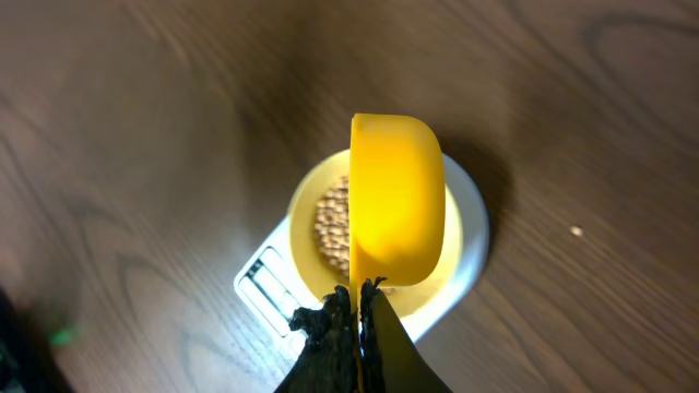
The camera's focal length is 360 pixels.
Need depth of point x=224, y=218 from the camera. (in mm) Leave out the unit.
363
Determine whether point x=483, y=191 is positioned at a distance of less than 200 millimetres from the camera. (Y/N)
N
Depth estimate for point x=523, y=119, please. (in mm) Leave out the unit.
295
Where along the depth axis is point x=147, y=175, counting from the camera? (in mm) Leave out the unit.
392
